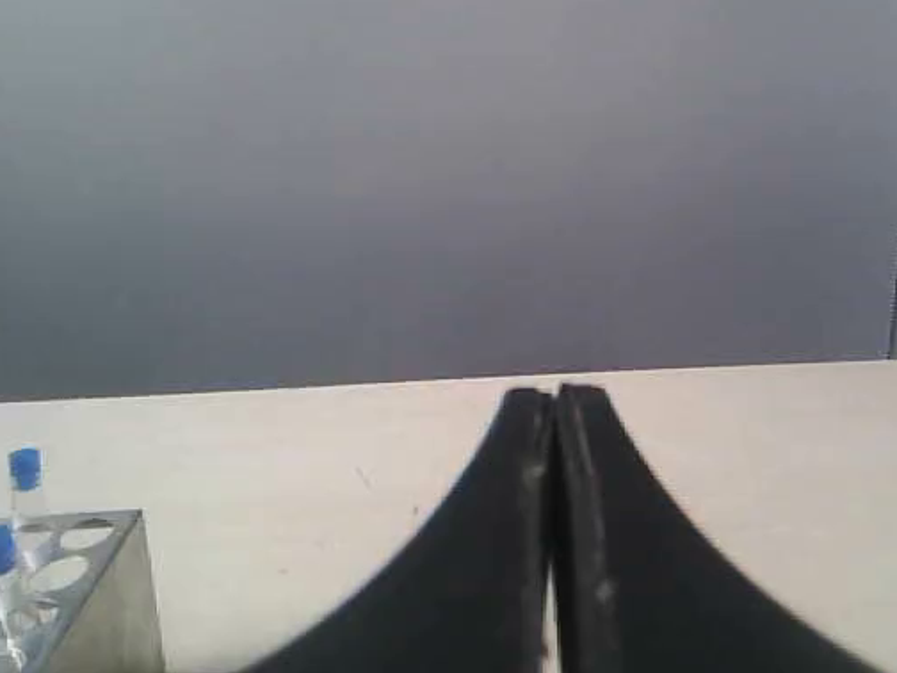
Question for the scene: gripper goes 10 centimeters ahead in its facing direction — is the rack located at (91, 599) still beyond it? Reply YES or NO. YES
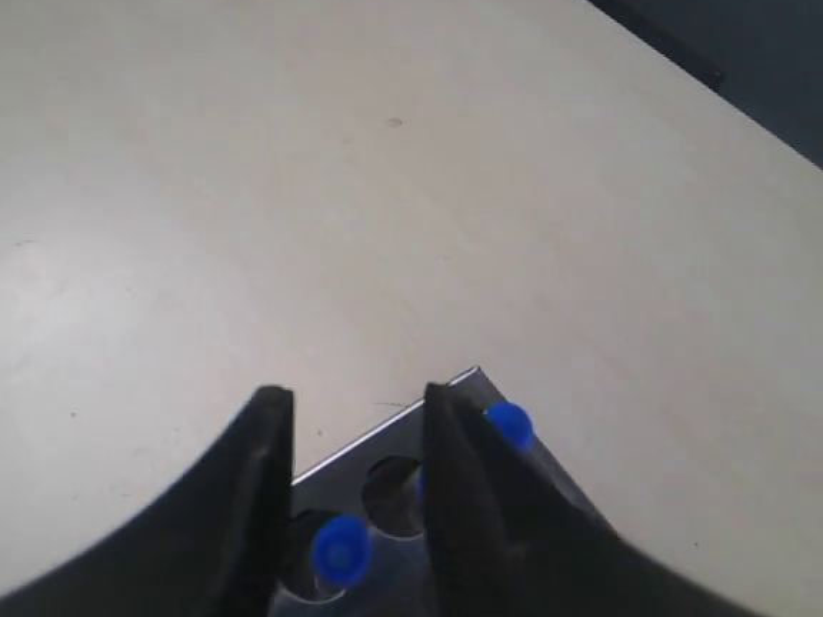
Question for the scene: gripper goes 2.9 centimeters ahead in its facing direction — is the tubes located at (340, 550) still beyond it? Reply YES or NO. NO
